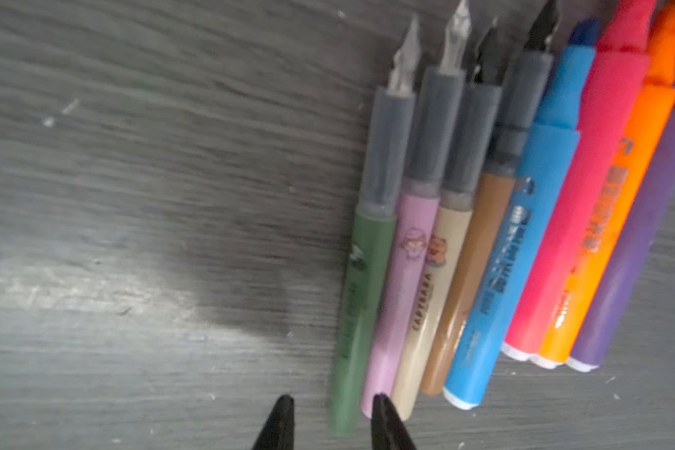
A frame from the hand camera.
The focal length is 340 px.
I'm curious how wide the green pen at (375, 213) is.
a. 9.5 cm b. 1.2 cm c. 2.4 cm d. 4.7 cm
b.
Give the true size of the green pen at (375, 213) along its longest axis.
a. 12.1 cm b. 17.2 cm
a.
